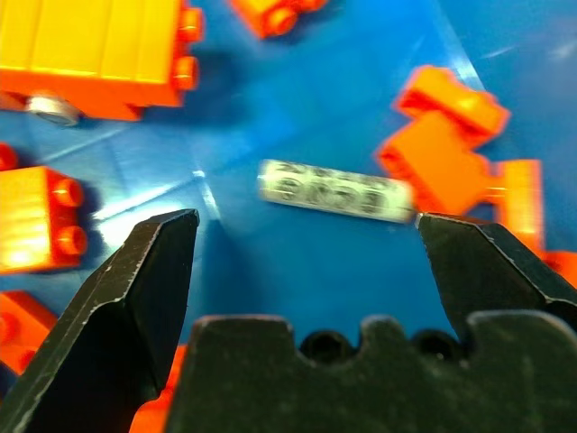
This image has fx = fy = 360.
Say whether the point at column 336, row 108 sits closer to the lens than the point at column 190, row 236 does. (Y/N) N
Work out how far the point at column 229, row 106 is from the camera's viewpoint. 12.3 centimetres
Give me the range from the camera to the point at column 174, row 91. 9.9 centimetres
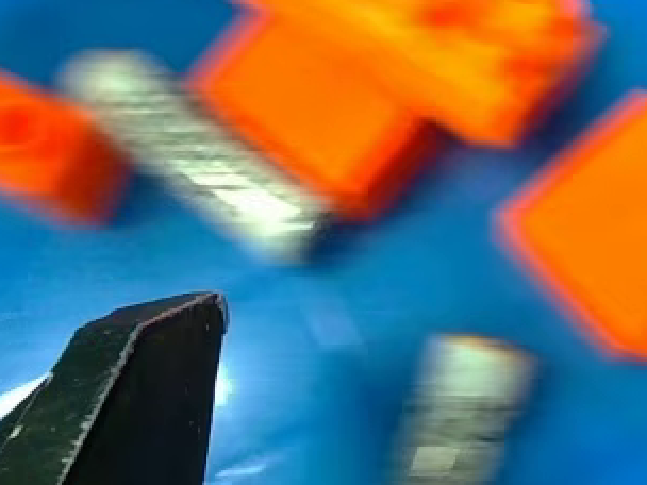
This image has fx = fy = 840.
Say whether the point at column 635, row 347 sits closer to the lens than the point at column 122, row 337 does. (Y/N) N
Work out how far the point at column 141, row 309 is from the camera's viewpoint. 9.1 centimetres
Give me the range from the camera to the point at column 15, row 77. 15.2 centimetres
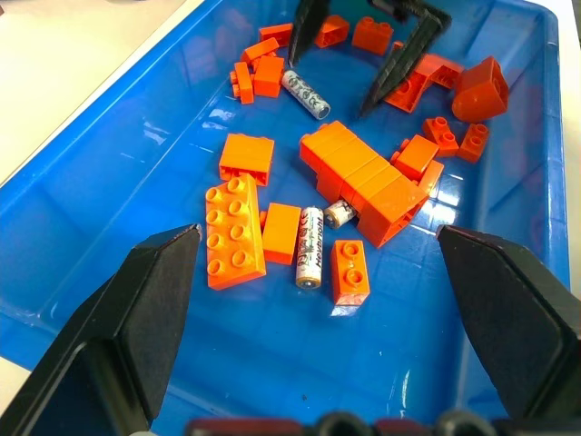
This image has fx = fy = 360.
Say whether the point at column 152, row 411 sits closer to the lens than the point at column 127, row 99 does. (Y/N) Y
Work out how far the point at column 301, row 392 is from the camera's viewpoint. 15.9 centimetres
Give me the range from the camera to the point at column 232, row 239. 17.9 centimetres
